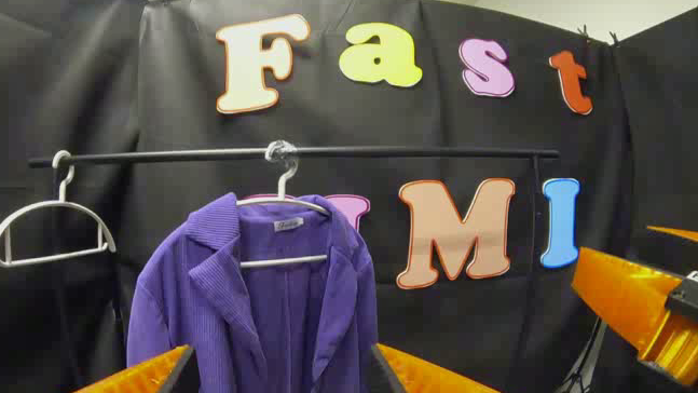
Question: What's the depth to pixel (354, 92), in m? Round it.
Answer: 0.79 m

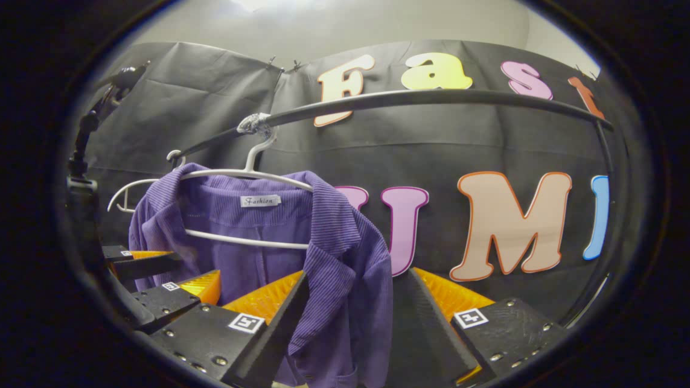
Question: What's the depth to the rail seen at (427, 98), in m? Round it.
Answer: 0.15 m

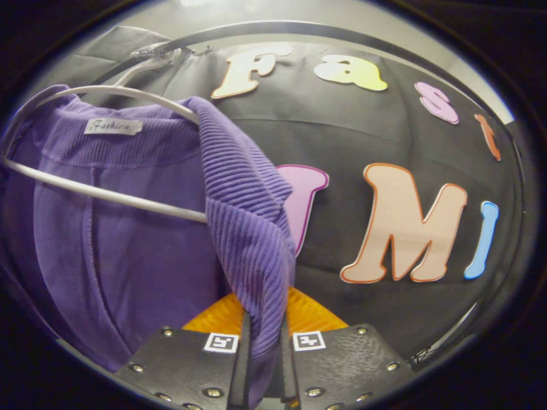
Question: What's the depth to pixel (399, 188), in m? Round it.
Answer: 0.32 m

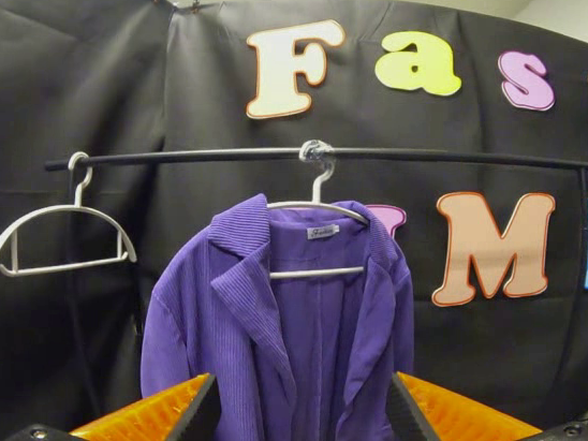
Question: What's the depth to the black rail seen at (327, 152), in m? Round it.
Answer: 0.36 m

